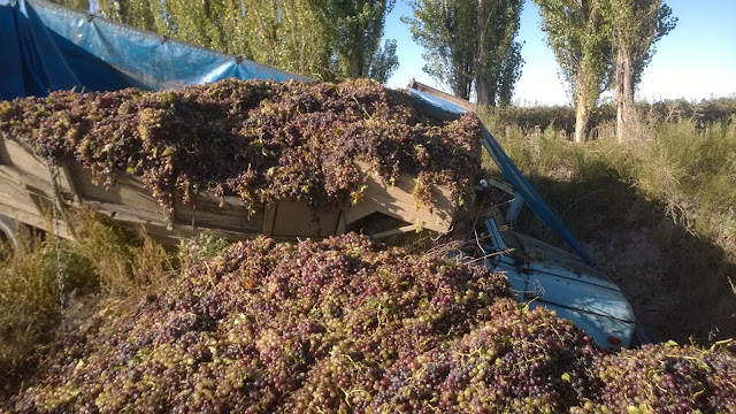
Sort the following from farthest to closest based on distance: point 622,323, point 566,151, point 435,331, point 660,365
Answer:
point 566,151 > point 622,323 > point 435,331 > point 660,365

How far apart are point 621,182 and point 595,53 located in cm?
517

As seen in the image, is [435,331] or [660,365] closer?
[660,365]

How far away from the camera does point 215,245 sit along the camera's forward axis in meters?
4.13

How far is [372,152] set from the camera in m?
3.96

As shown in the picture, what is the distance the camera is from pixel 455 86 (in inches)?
615

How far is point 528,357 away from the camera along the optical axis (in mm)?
2500

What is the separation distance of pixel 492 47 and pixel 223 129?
1203 cm

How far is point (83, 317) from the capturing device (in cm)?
384

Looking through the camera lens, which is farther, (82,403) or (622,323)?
(622,323)

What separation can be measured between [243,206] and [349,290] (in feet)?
4.53

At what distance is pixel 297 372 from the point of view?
2.72 metres

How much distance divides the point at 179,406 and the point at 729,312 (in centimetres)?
696

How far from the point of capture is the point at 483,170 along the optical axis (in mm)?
5148

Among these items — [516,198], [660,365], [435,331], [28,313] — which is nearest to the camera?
[660,365]

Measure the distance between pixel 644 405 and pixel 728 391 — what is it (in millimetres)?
444

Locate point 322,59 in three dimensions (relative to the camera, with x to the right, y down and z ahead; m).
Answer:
(-1.05, -3.43, 11.24)

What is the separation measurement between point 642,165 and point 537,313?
592 cm

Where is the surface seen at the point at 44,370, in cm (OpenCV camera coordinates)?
(-221, 112, 331)

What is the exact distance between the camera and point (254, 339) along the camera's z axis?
2955 mm

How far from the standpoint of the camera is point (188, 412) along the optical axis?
257 centimetres

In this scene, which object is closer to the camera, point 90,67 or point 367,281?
point 367,281

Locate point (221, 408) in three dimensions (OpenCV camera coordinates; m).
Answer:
(-0.77, 1.06, 2.55)
